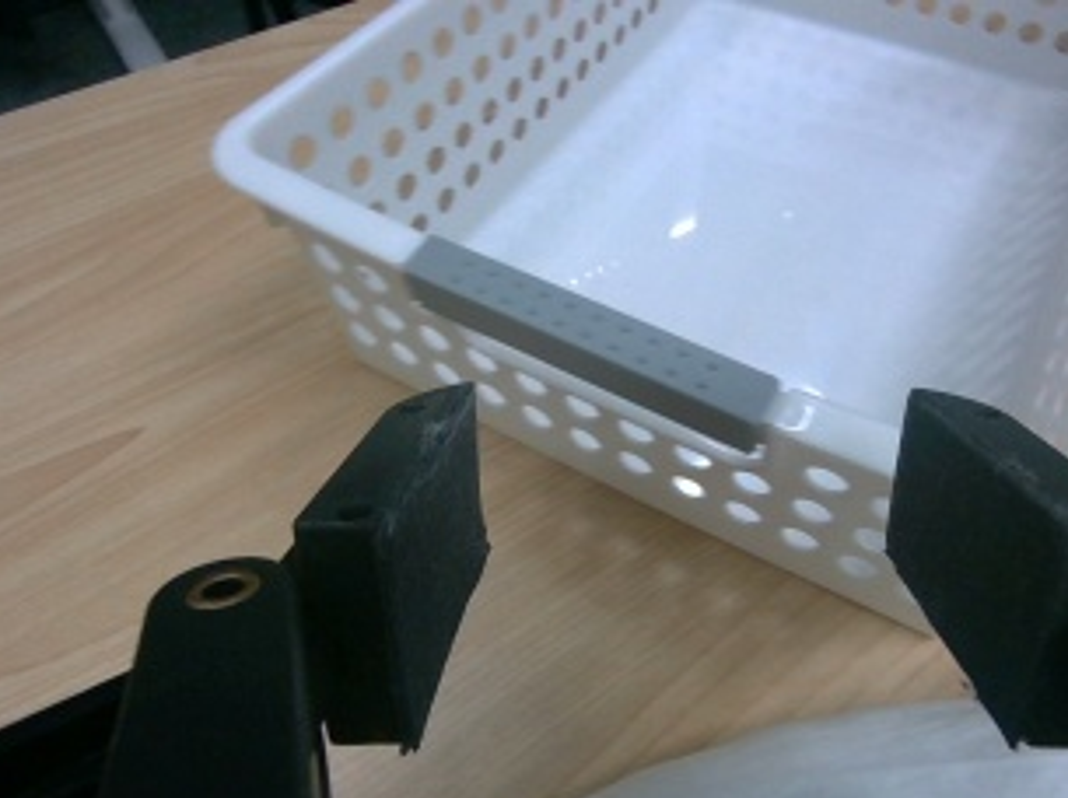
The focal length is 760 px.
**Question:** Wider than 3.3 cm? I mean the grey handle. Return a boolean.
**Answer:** false

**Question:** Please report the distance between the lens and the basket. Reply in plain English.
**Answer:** About 28.2 cm.

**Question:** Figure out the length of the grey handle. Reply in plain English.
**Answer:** Estimated 7.8 cm.

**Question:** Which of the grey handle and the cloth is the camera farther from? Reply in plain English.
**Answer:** The cloth is more distant.

